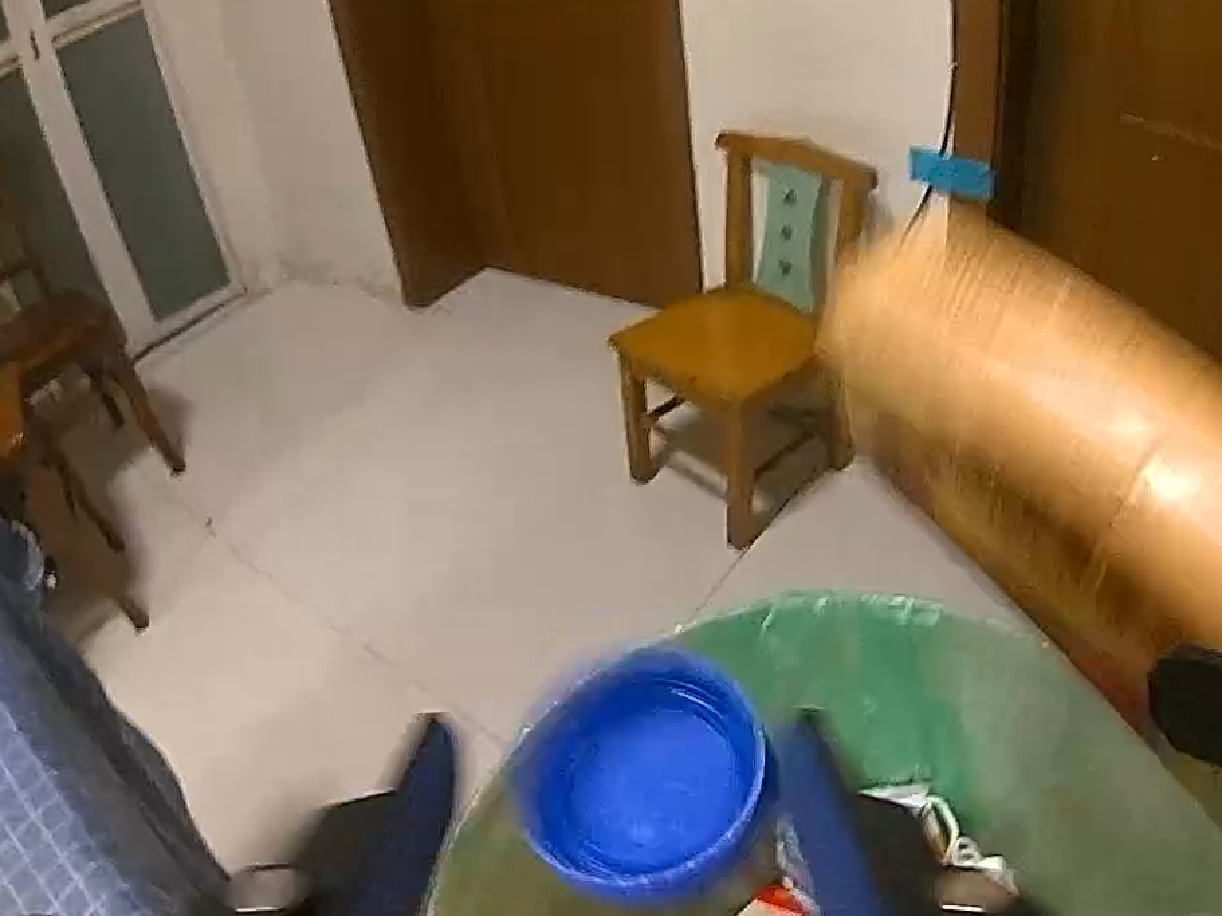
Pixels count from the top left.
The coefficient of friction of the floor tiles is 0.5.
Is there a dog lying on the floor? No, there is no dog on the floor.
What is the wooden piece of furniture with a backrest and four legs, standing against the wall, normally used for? Sitting on
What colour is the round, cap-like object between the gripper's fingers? Bright blue
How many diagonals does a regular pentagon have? A regular pentagon has five diagonals.
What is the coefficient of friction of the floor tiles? The coefficient of friction of the floor tiles is 0.5.
At what distance from the camera does the item at (1025, 668) appear? 24.5 centimetres
What's the spatial distance between the small yellow chair at (730, 360) and the blue bottle cap at (643, 789)? 107.8 centimetres
